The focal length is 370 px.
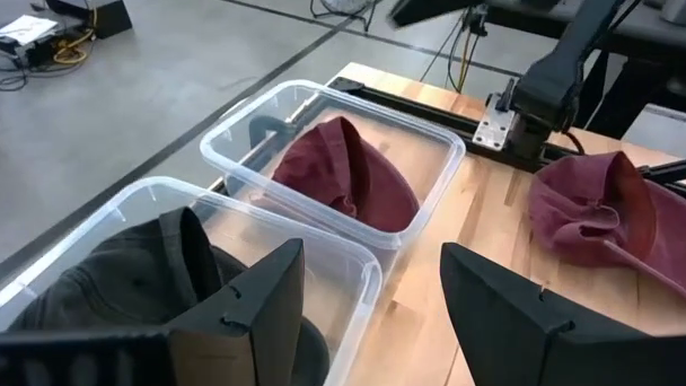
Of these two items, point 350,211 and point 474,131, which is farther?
point 474,131

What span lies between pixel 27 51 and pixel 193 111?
4.368 ft

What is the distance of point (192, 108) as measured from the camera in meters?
2.27

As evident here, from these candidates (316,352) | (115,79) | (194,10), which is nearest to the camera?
(316,352)

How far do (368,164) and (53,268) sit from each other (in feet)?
1.04

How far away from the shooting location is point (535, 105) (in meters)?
0.52

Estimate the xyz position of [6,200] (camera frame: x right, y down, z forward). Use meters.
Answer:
(-1.550, 0.034, 1.667)

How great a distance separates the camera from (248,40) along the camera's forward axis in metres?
3.00

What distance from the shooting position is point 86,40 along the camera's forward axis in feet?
9.12

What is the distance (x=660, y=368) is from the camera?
1.64 inches

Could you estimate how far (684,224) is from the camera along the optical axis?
482 mm

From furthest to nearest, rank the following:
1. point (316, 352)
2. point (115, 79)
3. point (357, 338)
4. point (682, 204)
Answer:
1. point (115, 79)
2. point (682, 204)
3. point (316, 352)
4. point (357, 338)

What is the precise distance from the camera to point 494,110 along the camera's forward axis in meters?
0.69

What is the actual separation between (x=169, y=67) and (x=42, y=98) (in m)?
0.79

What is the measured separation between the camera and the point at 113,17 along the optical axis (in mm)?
2873

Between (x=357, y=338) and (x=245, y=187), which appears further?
(x=245, y=187)

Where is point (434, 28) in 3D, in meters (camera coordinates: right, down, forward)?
(0.840, -1.499, 3.320)

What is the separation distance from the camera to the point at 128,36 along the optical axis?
291.4 cm

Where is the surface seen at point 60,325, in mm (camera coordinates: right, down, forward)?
(-204, 96, 262)

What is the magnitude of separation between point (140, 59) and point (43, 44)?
0.62m

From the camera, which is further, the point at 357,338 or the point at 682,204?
the point at 682,204

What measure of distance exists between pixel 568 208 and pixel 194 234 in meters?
0.49

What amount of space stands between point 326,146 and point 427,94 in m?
0.40
